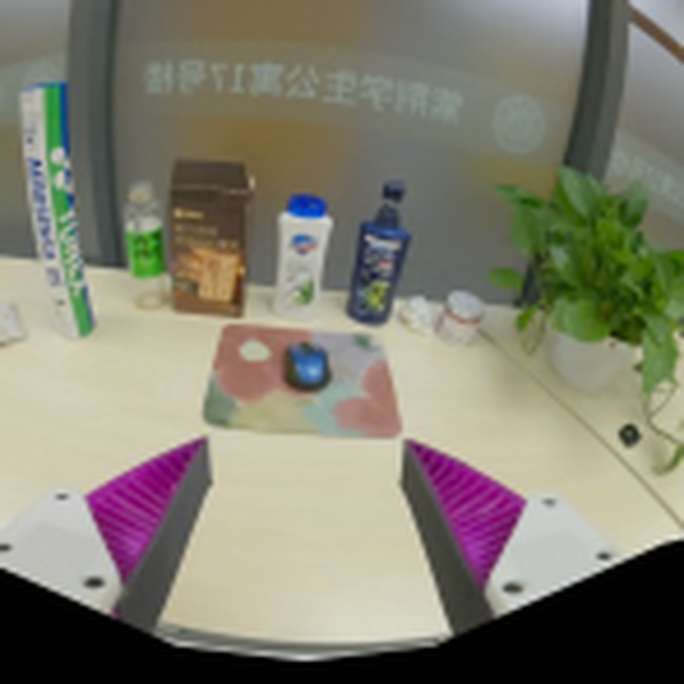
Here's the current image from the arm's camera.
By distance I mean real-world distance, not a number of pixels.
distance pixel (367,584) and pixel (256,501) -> Straight line: 150 millimeters.
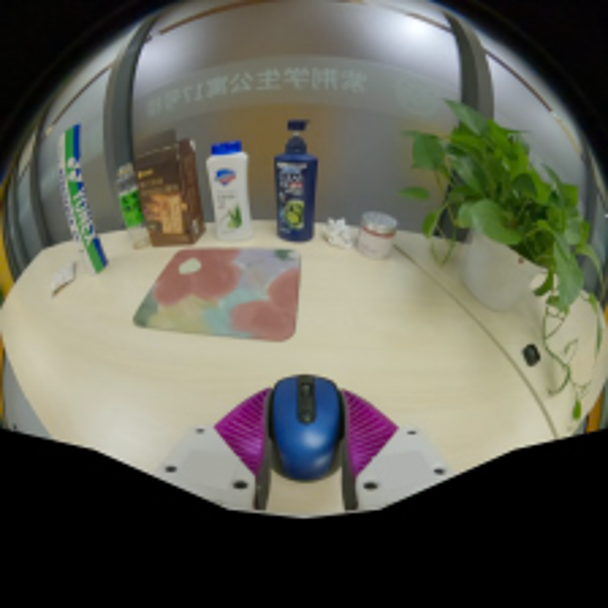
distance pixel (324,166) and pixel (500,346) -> Straight line: 545 millimeters.
